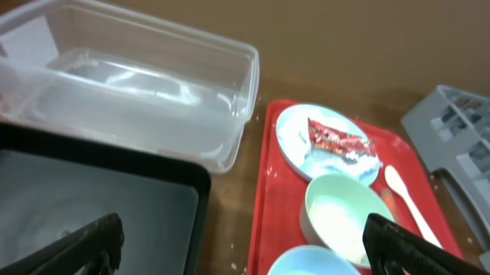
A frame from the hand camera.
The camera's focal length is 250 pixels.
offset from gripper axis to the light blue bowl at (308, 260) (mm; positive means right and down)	68, 160
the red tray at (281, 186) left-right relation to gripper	right
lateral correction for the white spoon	right
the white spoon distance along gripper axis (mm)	267
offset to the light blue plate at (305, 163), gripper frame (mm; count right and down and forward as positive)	92, 131, 256
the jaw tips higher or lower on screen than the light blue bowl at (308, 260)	higher
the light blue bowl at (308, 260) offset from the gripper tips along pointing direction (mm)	108
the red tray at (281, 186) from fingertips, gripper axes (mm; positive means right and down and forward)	52, 149, 220
